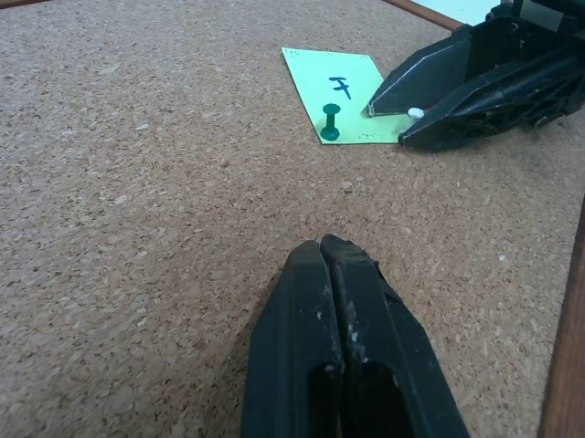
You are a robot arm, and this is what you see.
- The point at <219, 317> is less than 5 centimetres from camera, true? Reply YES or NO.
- NO
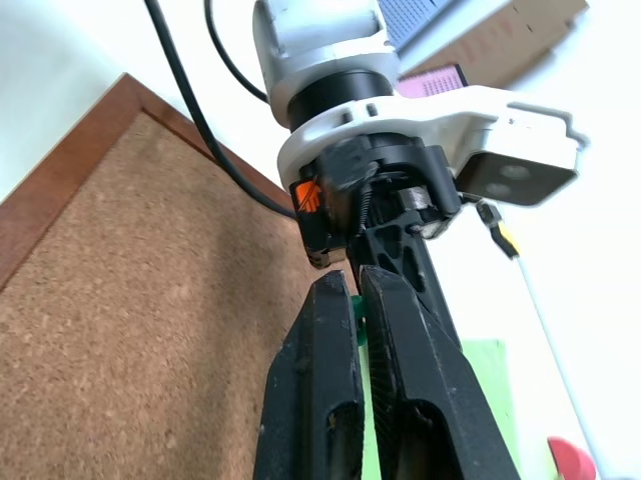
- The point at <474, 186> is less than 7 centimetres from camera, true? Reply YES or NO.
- NO
